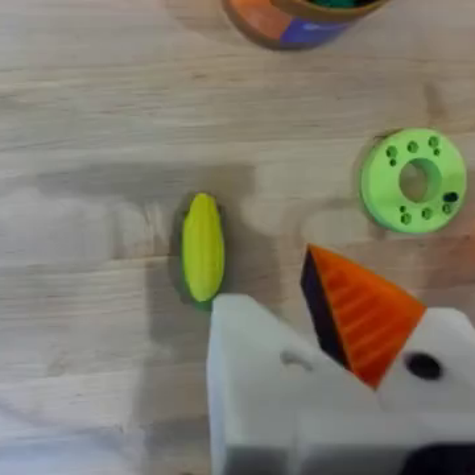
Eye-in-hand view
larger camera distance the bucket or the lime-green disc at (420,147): lime-green disc
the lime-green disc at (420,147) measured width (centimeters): 9
